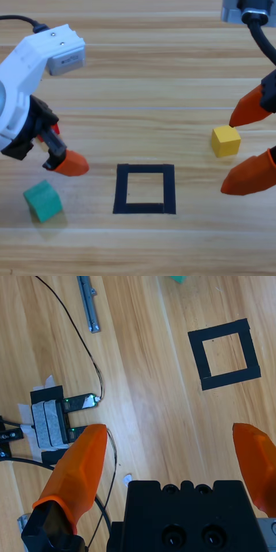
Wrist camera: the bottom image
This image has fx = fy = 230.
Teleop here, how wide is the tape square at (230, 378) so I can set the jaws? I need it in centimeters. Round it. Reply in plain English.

To fit around the tape square at (230, 378), the fingers should spread 10 cm.

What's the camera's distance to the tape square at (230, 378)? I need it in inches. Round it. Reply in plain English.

Measured from the camera, the tape square at (230, 378) is 15 in away.

